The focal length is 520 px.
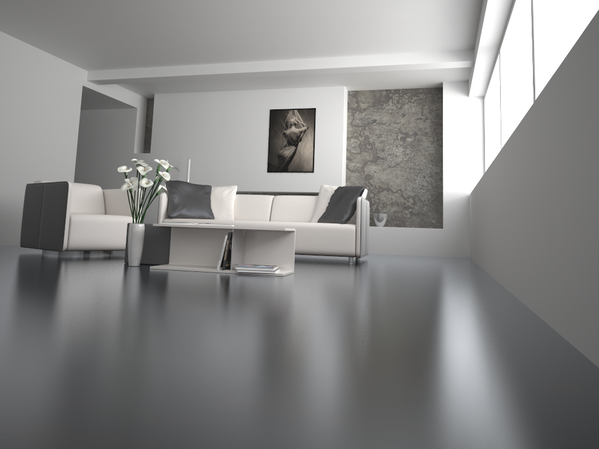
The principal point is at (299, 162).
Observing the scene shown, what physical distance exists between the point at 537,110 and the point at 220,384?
1.65m

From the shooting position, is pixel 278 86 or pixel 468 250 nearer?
pixel 468 250

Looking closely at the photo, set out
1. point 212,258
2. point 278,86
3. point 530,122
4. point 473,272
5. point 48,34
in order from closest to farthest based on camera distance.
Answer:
point 530,122 < point 212,258 < point 473,272 < point 48,34 < point 278,86

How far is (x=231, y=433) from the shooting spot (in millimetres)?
783

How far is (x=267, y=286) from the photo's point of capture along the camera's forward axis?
276cm

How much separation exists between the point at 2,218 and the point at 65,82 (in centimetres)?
206

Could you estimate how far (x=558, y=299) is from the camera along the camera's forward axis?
169 centimetres

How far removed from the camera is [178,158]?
8448 mm

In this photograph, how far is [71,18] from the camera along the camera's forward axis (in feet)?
18.4

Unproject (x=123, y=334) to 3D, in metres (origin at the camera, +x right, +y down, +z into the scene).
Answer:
(-0.50, 0.49, 1.46)

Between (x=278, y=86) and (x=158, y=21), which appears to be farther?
(x=278, y=86)

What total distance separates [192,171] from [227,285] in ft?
18.9

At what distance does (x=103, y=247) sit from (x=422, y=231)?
436 cm

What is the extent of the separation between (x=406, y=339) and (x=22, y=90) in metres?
6.28

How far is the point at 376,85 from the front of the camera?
777cm

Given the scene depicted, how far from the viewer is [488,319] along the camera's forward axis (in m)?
1.93

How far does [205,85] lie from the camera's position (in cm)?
810

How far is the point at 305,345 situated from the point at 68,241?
3.69m

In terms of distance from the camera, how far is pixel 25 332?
1430 mm

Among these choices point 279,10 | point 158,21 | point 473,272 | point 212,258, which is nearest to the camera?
point 212,258

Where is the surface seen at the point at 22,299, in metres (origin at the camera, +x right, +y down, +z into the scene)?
(-1.10, 0.54, 2.04)

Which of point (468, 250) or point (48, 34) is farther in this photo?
point (468, 250)

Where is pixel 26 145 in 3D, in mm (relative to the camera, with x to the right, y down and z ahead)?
(-3409, -210, 6421)
